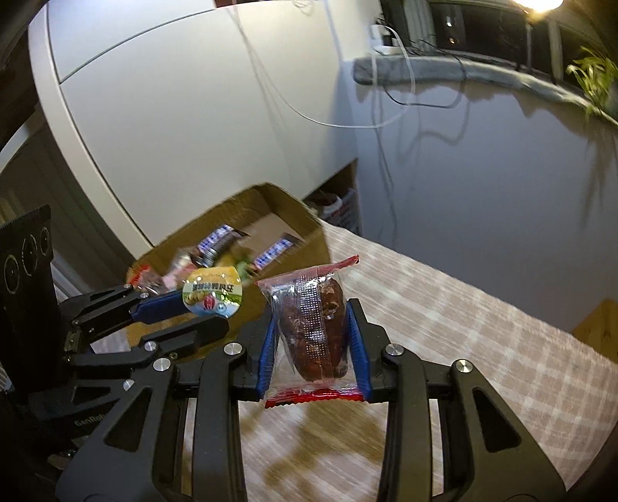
Tell me how far into the scene the spot at x=300, y=299 sits, measured from the camera. Tell me briefly.
About 0.102 m.
closer one? the spot at x=265, y=354 / the spot at x=399, y=339
Tell me briefly.
Should be the spot at x=265, y=354.
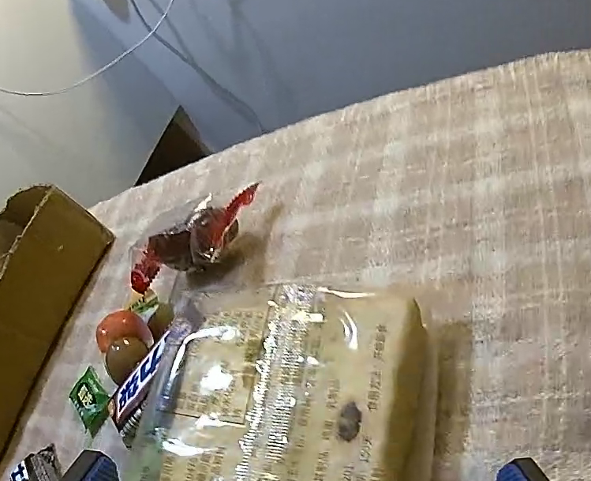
Tell me how far into the scene the spot at x=87, y=201 sits, measured from the camera. Tell me briefly.
About 0.674 m.
closer one? the spot at x=41, y=158 / the spot at x=312, y=168
Tell me briefly.
Should be the spot at x=312, y=168.
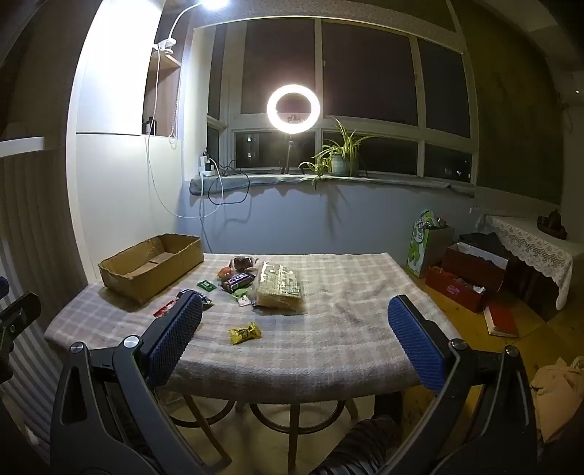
Tell me how far into the scene the spot at x=222, y=214 sits, measured from the camera. Tell me briefly.
About 1.025 m.
closer one? the spot at x=153, y=165 / the spot at x=192, y=326
Tell me briefly.
Should be the spot at x=192, y=326.
